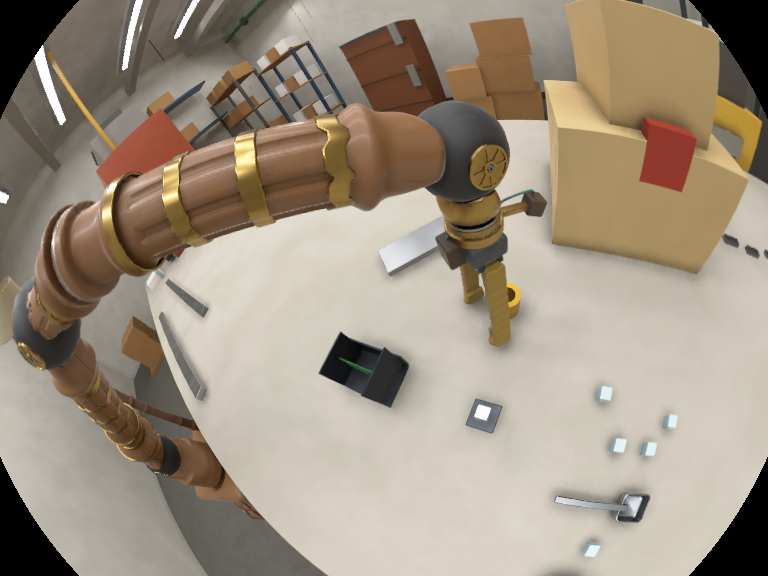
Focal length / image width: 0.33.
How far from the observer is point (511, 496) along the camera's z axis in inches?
10.39

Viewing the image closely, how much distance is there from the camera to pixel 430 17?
7.060ft

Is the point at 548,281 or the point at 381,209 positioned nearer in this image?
the point at 548,281

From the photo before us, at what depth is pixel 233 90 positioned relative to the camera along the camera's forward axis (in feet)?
11.06

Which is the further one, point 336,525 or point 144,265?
point 336,525

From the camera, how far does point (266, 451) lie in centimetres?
47.0

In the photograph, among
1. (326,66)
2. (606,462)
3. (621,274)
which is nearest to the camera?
(606,462)

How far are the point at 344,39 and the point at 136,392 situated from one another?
737.1cm

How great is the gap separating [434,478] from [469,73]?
333.5 centimetres

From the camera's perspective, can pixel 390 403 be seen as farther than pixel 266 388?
No

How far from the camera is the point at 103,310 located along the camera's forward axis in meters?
2.52

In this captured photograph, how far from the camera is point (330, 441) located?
43.8 cm

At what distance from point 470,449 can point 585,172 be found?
50.6 centimetres

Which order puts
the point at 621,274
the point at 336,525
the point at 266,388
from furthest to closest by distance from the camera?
the point at 266,388
the point at 621,274
the point at 336,525

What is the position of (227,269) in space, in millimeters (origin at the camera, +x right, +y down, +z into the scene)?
(-767, -91, 1074)

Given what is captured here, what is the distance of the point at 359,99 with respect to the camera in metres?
4.04

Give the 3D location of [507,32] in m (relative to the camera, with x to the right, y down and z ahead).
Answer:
(1.266, -2.618, 1.398)

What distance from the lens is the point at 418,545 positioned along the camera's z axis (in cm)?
26.2

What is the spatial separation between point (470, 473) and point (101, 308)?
5.69 meters

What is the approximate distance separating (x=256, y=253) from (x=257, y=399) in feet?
2.20

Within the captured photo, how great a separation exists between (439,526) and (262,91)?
282.16 inches

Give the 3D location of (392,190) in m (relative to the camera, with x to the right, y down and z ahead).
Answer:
(0.006, -0.071, 0.176)

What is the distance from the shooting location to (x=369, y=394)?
390 mm
